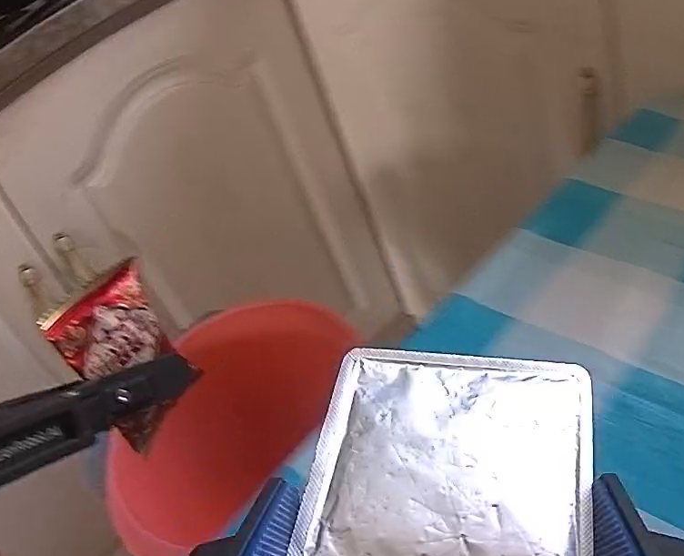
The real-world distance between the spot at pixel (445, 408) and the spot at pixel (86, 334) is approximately 168 millimetres.
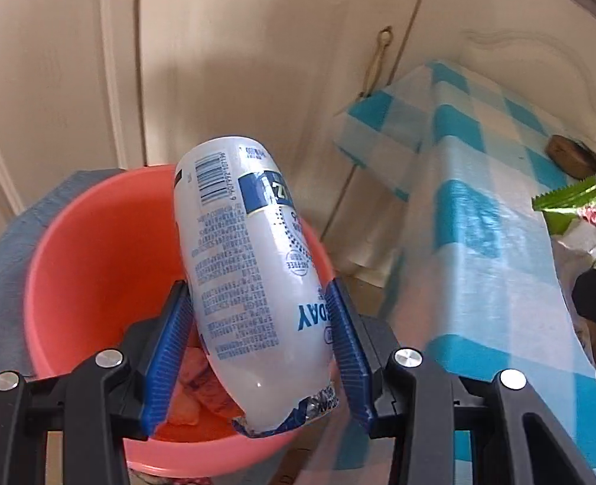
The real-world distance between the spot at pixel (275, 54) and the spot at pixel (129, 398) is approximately 504 millimetres.
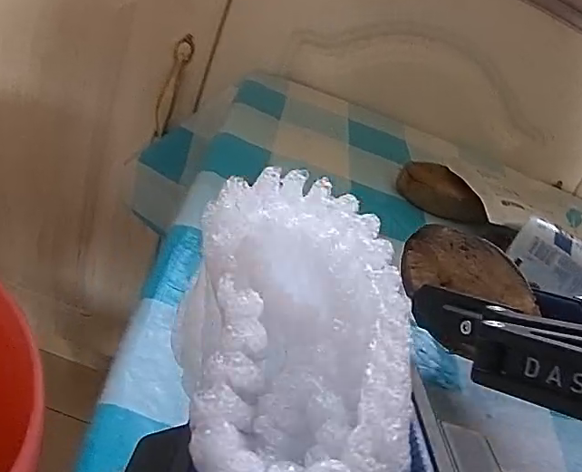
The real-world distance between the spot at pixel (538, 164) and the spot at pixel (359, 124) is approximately 206 millimetres.
